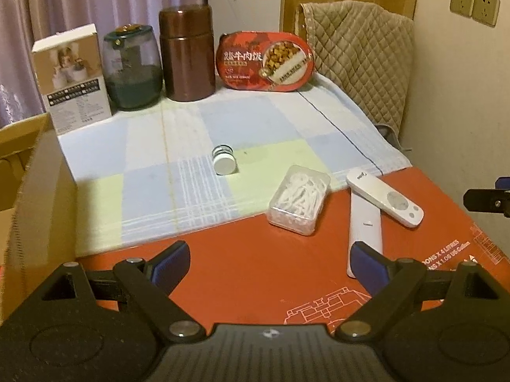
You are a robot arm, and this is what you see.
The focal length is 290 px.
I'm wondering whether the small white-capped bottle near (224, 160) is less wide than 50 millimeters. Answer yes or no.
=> yes
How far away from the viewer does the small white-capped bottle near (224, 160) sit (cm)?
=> 39.7 centimeters
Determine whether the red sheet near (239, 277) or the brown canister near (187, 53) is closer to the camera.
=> the red sheet
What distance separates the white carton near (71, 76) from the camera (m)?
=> 0.426 meters
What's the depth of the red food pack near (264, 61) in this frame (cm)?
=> 59.5 centimeters
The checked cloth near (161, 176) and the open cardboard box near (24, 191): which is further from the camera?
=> the checked cloth
